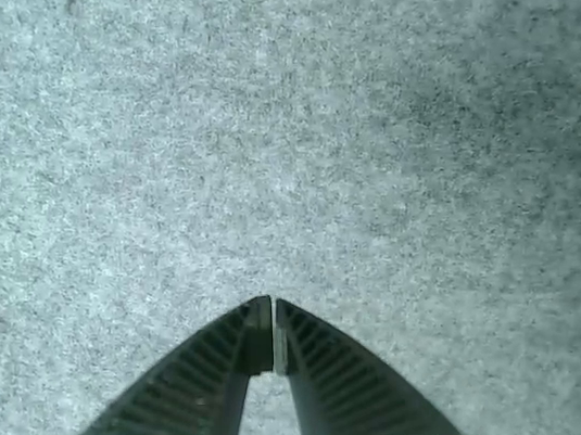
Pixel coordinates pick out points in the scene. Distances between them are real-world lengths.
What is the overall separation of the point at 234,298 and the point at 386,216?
0.271ft

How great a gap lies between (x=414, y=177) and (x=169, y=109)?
0.368 ft

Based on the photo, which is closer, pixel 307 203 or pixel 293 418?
pixel 307 203

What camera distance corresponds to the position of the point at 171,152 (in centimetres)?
22.4

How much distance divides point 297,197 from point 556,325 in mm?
133

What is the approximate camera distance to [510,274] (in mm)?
221

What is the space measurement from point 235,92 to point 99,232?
9.3 cm

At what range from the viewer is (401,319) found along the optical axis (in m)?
0.230

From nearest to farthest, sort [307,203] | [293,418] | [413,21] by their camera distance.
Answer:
1. [413,21]
2. [307,203]
3. [293,418]

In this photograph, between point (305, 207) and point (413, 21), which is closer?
point (413, 21)

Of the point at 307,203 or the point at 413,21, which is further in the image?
the point at 307,203

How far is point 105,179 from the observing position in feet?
0.753

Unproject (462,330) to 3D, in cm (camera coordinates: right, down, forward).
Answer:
(8.1, 5.3, 22.8)

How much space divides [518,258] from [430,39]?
4.07 inches

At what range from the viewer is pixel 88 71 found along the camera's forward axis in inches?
8.62

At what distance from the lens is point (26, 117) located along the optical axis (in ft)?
0.744

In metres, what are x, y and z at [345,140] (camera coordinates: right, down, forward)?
(0.024, -0.034, 0.215)

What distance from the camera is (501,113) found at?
206 millimetres

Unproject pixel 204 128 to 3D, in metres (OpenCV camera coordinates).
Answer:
(-0.038, -0.040, 0.220)

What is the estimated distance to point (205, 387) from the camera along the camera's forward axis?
0.095m

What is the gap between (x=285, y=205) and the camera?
0.224 metres

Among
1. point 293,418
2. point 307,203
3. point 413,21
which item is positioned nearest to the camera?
point 413,21

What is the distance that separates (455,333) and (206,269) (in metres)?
0.122
